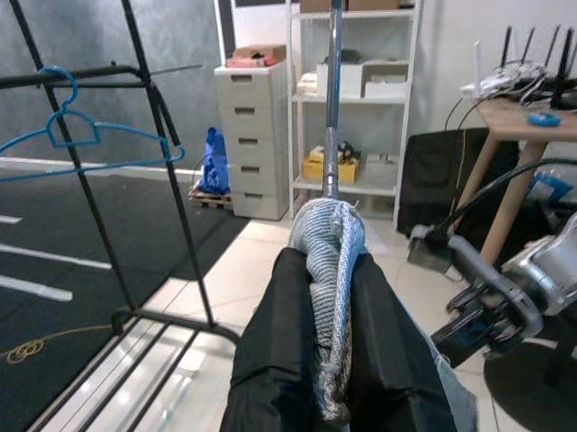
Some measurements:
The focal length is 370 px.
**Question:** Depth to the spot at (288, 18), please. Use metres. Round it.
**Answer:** Around 1.42 metres.

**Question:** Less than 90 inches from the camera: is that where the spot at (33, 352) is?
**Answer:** Yep.

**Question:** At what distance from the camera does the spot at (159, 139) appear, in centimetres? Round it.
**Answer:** Around 85 centimetres.

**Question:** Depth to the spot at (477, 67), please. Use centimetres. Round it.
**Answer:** Around 110 centimetres.

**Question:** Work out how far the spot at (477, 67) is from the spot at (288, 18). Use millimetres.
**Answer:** Around 726 millimetres.

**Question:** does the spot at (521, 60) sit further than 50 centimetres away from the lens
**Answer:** Yep.

